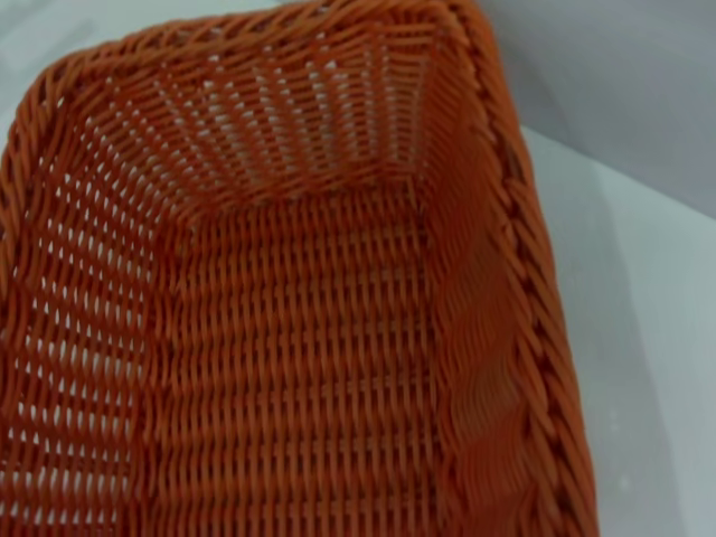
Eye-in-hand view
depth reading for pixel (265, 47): 0.287 meters
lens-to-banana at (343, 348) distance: not in view
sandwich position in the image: not in view
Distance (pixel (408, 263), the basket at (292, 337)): 0.067 meters
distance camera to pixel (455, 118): 0.275 meters
